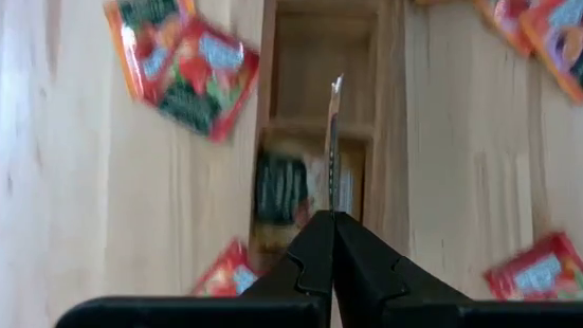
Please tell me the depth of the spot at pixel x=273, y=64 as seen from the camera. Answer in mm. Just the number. 214
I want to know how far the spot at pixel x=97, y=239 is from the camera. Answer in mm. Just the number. 258
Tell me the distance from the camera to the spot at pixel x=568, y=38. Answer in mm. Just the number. 236
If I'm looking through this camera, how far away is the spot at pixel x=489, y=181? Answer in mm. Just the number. 241
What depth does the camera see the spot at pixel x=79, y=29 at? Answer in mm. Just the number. 273
